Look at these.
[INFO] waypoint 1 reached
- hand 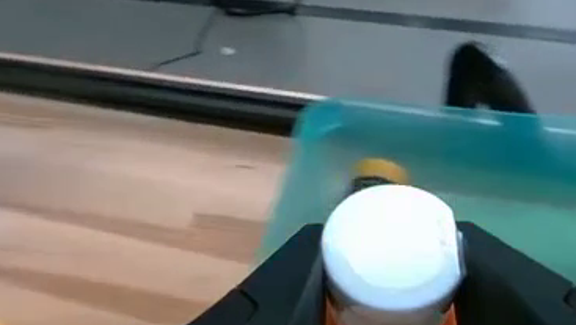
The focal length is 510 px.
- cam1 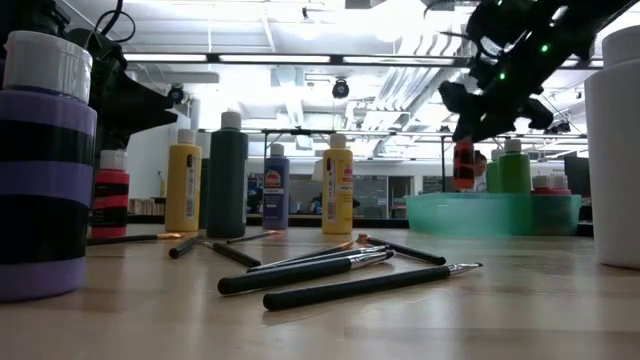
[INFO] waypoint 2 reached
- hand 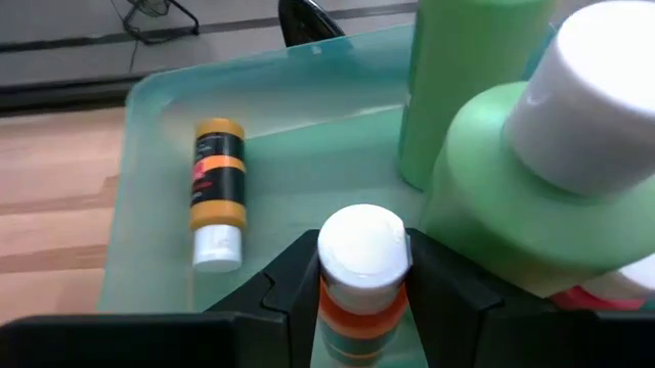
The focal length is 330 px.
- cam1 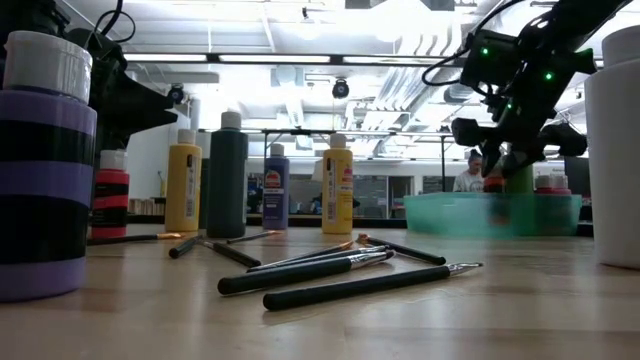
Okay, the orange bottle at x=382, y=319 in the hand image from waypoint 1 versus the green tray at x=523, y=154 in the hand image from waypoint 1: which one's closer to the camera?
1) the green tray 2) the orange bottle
2
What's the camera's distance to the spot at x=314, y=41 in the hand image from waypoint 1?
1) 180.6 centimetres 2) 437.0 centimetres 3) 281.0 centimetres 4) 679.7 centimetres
1
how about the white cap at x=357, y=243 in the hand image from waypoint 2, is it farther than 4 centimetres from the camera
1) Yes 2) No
1
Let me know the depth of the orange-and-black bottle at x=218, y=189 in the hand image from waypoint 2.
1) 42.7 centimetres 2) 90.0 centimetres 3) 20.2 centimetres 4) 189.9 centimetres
3
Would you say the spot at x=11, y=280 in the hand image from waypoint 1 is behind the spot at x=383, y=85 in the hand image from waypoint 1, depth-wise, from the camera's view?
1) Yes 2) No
2
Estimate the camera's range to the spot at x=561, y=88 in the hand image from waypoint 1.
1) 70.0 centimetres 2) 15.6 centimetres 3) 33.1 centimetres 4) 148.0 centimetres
4
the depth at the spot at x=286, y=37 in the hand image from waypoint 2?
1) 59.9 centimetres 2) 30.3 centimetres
2
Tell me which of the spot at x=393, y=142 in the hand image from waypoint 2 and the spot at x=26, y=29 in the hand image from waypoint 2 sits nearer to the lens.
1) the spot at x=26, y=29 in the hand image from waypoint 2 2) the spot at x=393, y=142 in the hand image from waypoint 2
2
